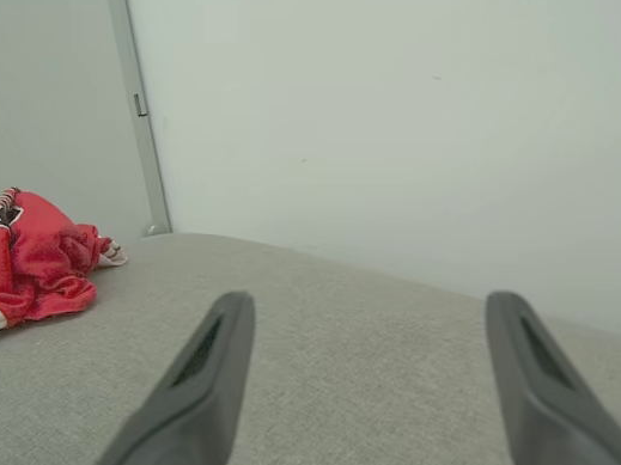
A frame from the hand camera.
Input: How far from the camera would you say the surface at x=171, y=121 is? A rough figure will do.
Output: 1.01 m
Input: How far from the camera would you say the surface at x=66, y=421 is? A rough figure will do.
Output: 0.36 m
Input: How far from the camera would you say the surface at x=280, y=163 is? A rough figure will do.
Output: 0.86 m
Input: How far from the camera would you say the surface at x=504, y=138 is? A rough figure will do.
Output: 0.62 m
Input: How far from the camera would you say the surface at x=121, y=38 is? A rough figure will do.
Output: 0.98 m
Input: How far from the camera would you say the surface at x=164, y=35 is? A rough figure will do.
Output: 0.96 m
